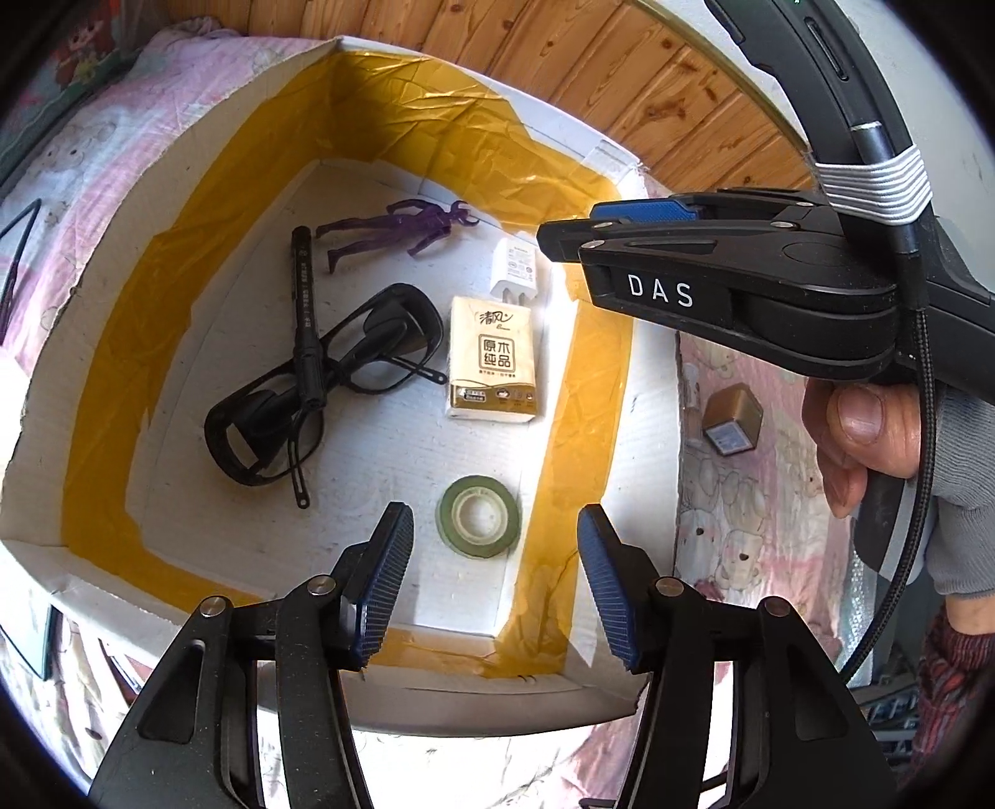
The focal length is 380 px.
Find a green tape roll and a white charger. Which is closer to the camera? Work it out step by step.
Green tape roll: pixel (479, 523), depth ≈ 21.9 cm
White charger: pixel (512, 270), depth ≈ 25.6 cm
Compare the depths: 21.9 < 25.6
Closer: green tape roll
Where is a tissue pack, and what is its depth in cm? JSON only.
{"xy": [494, 358], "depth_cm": 22.4}
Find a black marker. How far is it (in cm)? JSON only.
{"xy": [305, 299], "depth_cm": 18.5}
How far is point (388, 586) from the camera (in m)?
0.087
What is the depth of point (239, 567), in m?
0.157
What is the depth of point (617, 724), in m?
0.211
